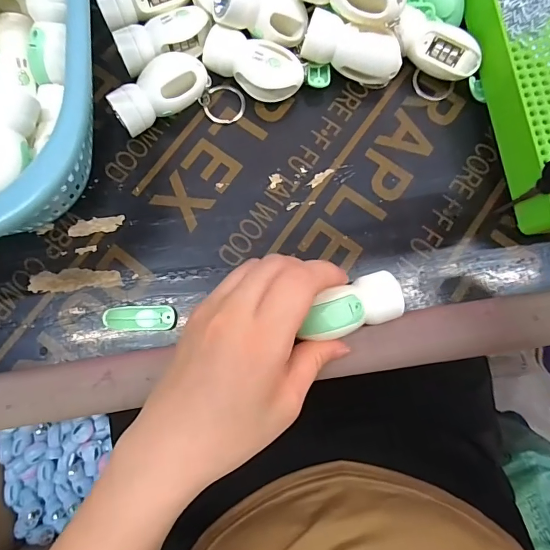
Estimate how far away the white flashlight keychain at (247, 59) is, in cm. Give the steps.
Opposite edges: (205, 39), (300, 87)
Physical span ≈ 7.2 cm
Span in pixels = sqrt((300 - 205)^2 + (87 - 39)^2) = 106 px
Focal length ≈ 400 px
Depth = focal length * physical span / span in pixels = 400 * 7.2 / 106 = 27.2 cm
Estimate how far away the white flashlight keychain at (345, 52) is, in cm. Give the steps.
Opposite edges: (305, 33), (401, 67)
Physical span ≈ 6.8 cm
Span in pixels = sqrt((401 - 305)^2 + (67 - 33)^2) = 102 px
Depth = focal length * physical span / span in pixels = 400 * 6.8 / 102 = 26.7 cm
